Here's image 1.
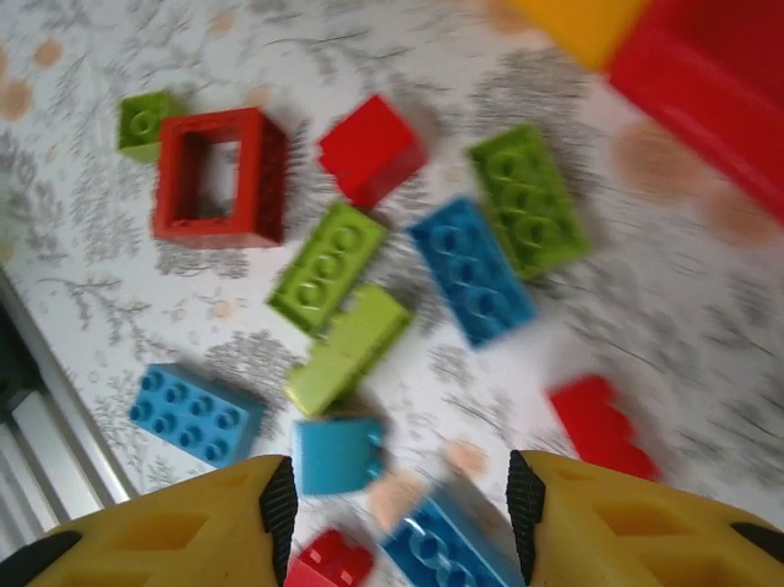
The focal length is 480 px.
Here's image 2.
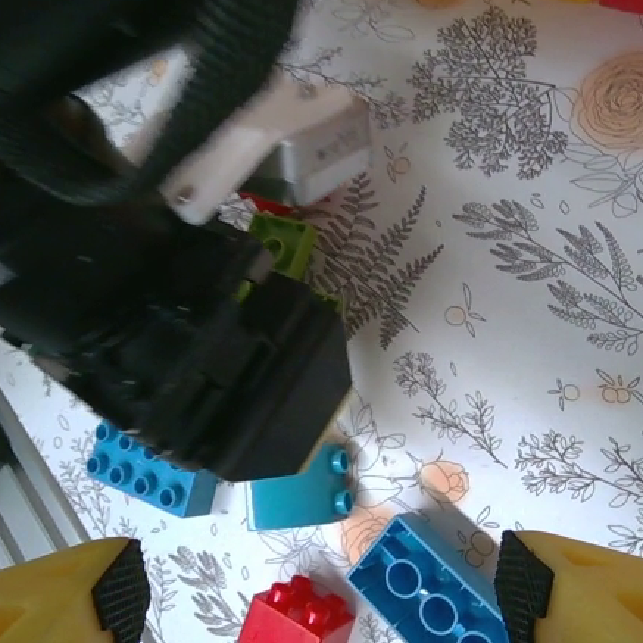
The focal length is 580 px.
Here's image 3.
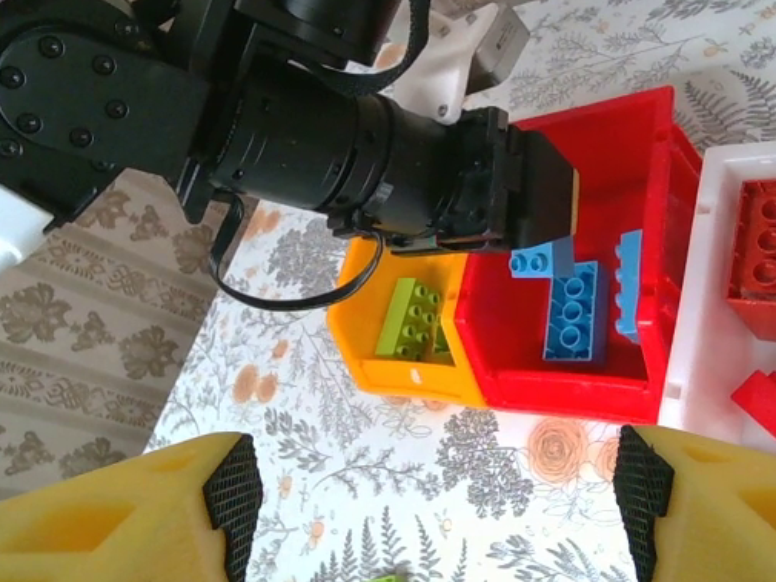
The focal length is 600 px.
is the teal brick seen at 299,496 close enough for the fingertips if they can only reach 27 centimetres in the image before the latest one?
yes
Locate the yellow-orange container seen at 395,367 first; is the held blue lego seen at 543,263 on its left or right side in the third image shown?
right
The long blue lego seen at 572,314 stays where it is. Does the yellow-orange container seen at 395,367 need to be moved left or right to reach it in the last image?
right
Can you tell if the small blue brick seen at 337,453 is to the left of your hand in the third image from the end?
yes
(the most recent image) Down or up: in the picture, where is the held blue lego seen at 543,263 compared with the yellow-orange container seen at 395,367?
up
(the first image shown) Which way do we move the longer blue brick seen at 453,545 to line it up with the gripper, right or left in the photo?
left
